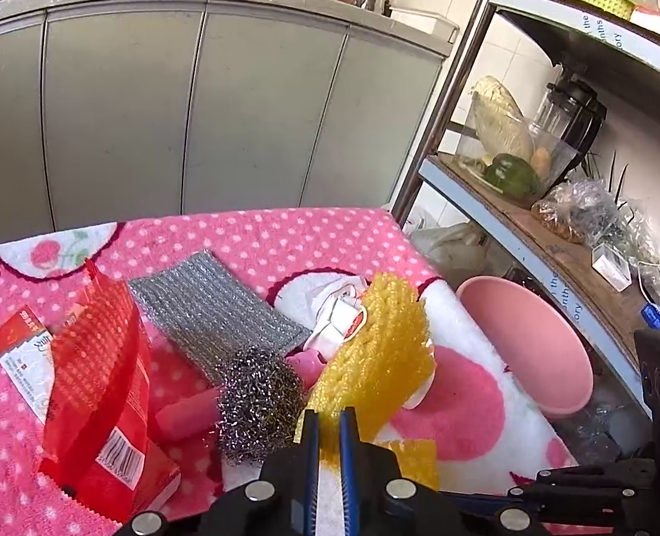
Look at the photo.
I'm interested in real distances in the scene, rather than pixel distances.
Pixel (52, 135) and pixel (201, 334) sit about 84.4 cm from each other.
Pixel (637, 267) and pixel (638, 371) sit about 31.8 cm from each other.
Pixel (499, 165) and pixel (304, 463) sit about 64.1 cm from each other.
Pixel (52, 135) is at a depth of 68.1 cm.
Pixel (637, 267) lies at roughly 54.2 cm from the camera.
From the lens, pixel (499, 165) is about 59.3 cm away.
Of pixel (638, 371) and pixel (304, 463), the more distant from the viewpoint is pixel (638, 371).
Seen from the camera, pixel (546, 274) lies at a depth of 48.5 cm.
